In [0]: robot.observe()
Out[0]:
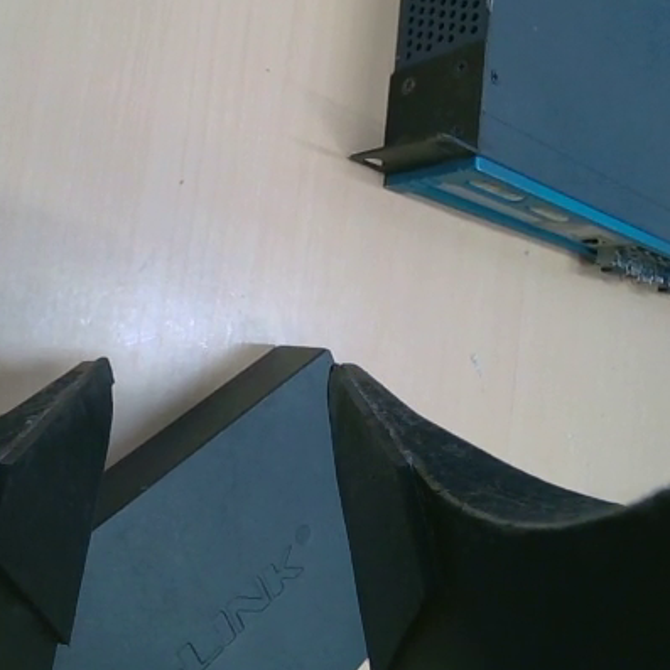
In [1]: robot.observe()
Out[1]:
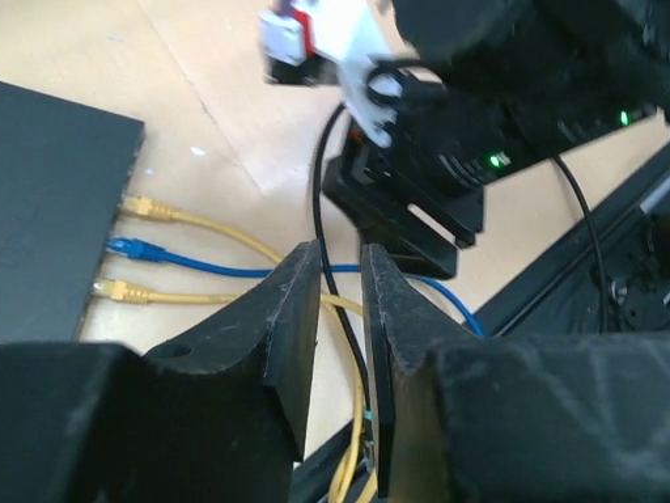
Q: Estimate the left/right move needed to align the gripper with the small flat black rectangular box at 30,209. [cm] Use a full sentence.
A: To be in line with the small flat black rectangular box at 30,209, the fingertips should slide 19.9 cm left.
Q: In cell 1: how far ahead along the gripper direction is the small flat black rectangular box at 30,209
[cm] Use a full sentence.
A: The forward offset of the small flat black rectangular box at 30,209 from the gripper's fingertips along the gripper's pointing direction is 11.2 cm.
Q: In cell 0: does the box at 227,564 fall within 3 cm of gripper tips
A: Nope.
